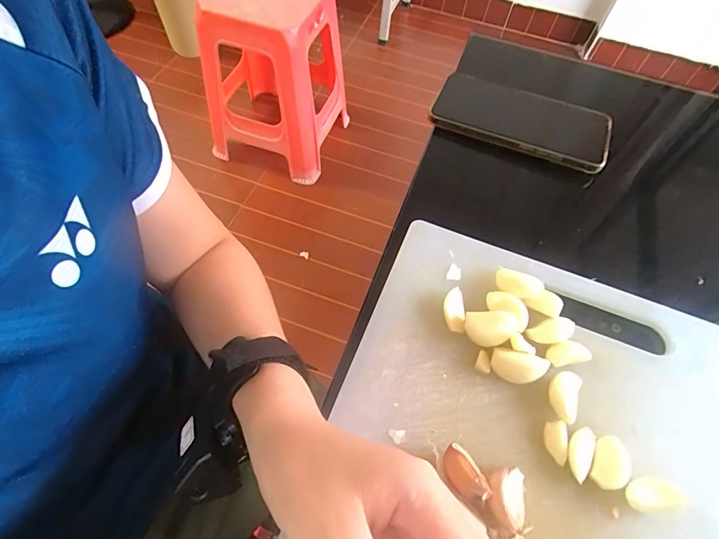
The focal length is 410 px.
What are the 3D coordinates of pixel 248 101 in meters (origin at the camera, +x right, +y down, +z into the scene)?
(-0.418, -0.630, 1.532)

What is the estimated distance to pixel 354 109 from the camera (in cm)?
154.1

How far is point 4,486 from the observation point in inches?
7.96

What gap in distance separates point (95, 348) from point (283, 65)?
992 millimetres

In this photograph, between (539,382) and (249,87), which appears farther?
(249,87)

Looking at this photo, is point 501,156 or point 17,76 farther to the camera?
point 501,156

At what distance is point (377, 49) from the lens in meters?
1.730

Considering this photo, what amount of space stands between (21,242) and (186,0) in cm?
182.3

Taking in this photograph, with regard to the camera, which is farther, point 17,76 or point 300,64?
point 300,64

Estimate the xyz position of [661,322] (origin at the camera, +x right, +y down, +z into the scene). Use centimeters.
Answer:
(21.4, 3.8, 28.9)

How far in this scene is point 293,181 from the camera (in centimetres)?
134.3

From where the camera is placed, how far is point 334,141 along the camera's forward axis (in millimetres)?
1457

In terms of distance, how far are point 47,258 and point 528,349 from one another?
26.6 centimetres

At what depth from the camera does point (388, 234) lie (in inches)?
49.69

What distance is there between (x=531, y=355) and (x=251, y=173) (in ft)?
4.127

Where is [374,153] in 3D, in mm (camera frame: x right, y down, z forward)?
(52, -408, 1442)

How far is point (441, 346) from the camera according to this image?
0.881ft

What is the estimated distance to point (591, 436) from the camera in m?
0.240

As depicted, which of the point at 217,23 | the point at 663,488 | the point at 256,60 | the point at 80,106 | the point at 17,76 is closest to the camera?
the point at 17,76

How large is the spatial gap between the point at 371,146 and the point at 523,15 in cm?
104.0

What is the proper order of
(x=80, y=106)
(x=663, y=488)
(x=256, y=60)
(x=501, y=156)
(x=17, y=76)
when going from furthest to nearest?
1. (x=256, y=60)
2. (x=501, y=156)
3. (x=663, y=488)
4. (x=80, y=106)
5. (x=17, y=76)

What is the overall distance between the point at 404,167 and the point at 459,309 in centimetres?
122.3

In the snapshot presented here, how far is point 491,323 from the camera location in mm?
262
